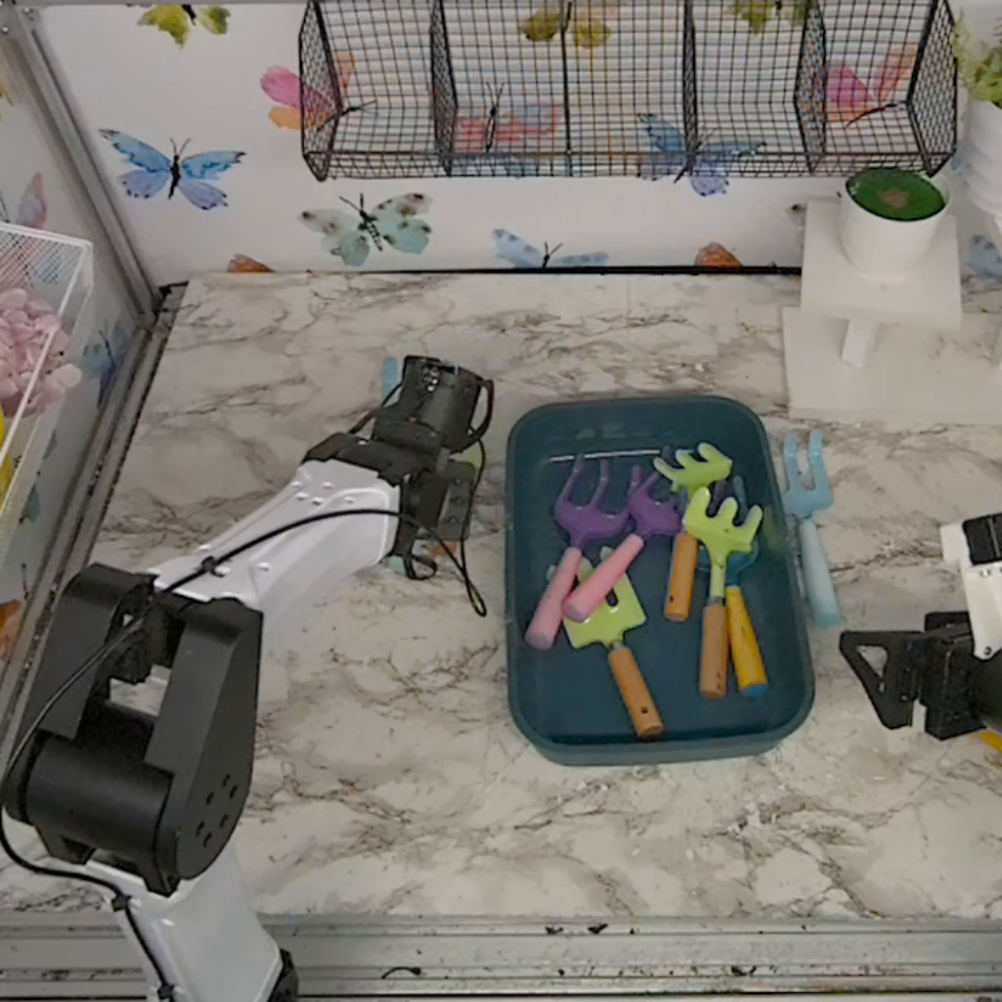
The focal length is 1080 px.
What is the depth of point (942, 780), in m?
0.889
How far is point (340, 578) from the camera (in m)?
0.628
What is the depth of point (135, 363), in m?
1.235
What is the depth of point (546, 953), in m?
0.822
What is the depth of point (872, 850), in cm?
85.3
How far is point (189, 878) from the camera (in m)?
0.498
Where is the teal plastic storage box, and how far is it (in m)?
(571, 704), 0.916 m
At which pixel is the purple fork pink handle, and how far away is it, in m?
(581, 523), 1.034 m
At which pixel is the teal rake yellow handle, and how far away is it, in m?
(748, 667), 0.928 m
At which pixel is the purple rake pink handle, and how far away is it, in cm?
(651, 512), 103.9 cm
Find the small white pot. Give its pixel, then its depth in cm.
(896, 211), 97.3 cm
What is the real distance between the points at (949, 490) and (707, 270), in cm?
39.2
